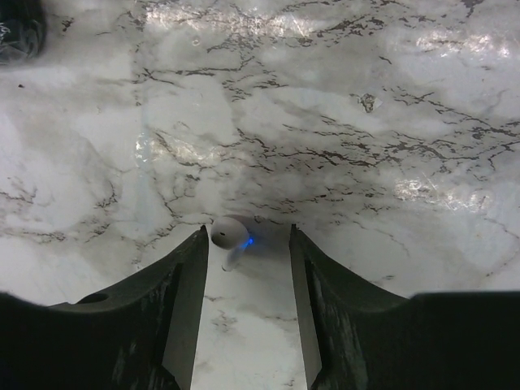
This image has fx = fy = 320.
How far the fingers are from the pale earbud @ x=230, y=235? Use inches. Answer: Measured from the fingertips, the pale earbud @ x=230, y=235 is 0.4 inches away.
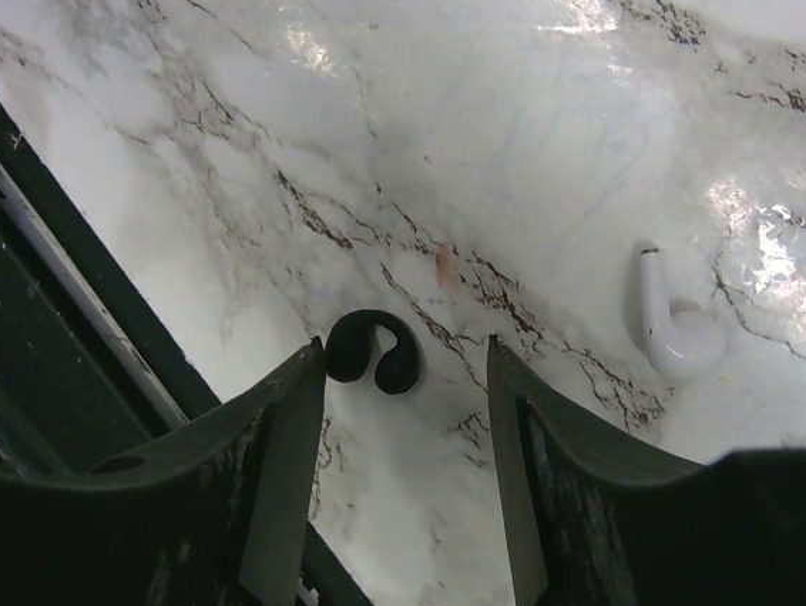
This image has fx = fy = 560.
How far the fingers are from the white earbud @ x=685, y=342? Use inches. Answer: Measured from the fingertips, the white earbud @ x=685, y=342 is 2.7 inches away.
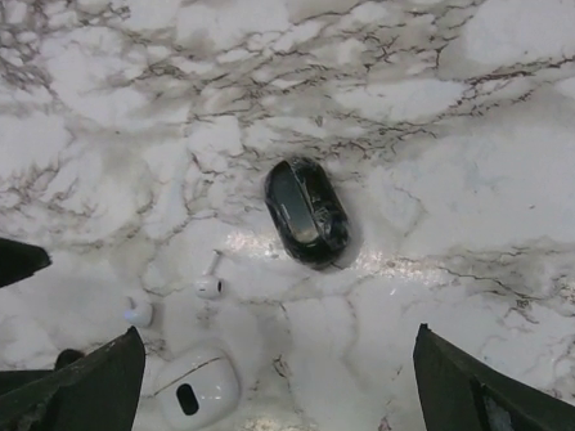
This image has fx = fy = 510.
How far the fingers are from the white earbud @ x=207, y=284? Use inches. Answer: Measured from the fingertips, the white earbud @ x=207, y=284 is 7.0 inches away.
